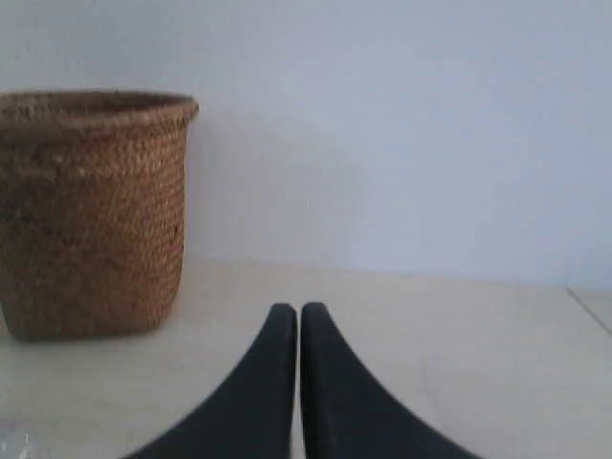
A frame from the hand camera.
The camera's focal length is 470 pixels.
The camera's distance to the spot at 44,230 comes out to 0.452 m.
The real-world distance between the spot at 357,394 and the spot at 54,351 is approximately 0.503 m.
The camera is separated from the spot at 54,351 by 0.488 m.
